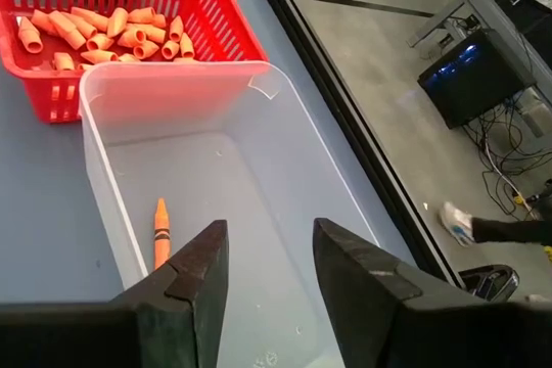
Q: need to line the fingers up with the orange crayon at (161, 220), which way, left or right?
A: left
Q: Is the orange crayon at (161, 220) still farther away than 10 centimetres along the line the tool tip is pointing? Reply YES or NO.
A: NO
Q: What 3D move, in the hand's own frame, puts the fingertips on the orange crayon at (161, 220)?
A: 5.6 centimetres to the left, 3.1 centimetres down, 7.6 centimetres forward
